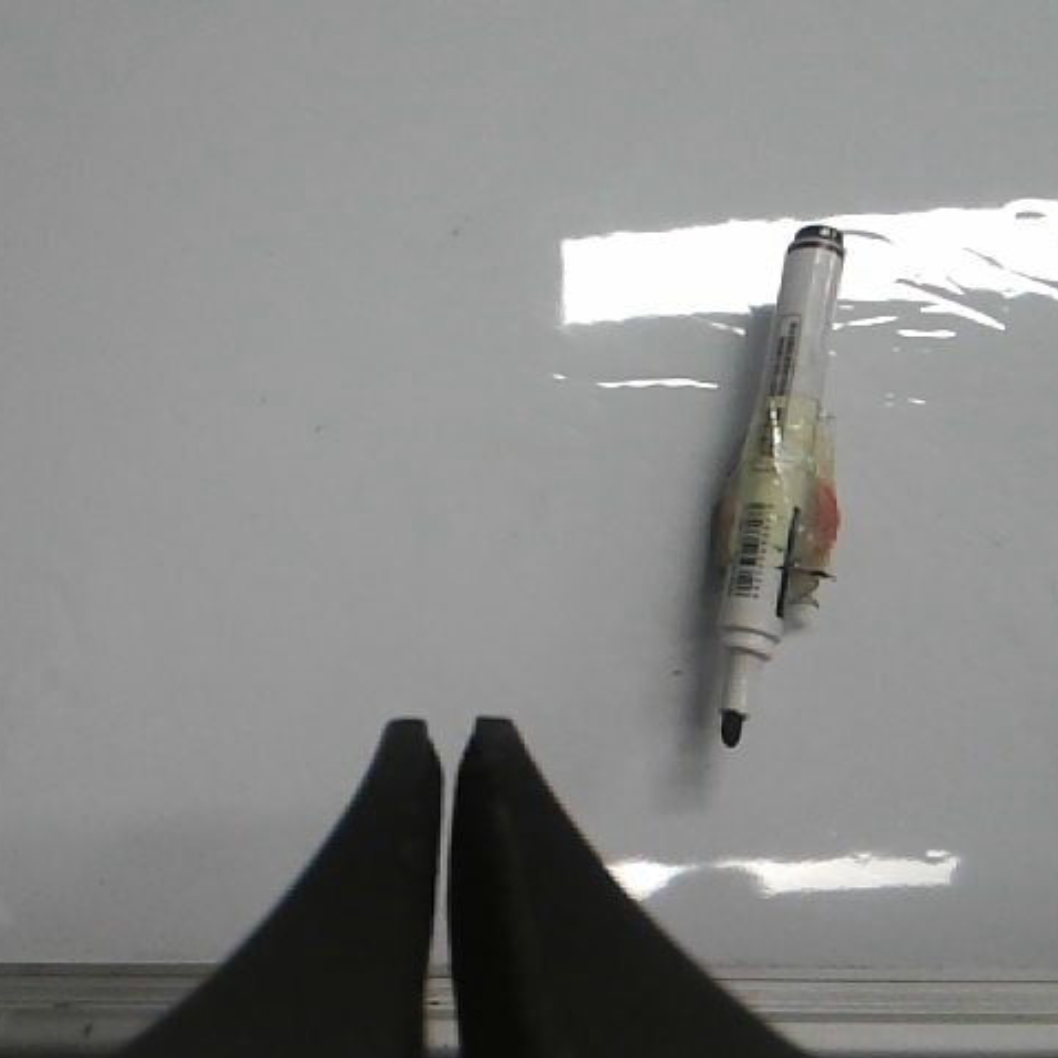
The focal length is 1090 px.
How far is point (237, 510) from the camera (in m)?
0.284
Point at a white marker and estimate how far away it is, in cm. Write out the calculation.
Position in the image: (775, 488)
Edges: (729, 485), (833, 486)
Span in pixels = sqrt((833 - 729)**2 + (486 - 485)**2) = 104 px
Physical span ~ 2.5 cm
Depth = focal length * physical span / span in pixels = 1090 * 2.5 / 104 = 26.2 cm
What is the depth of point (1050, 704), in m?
0.268
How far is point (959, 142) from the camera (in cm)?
32.1
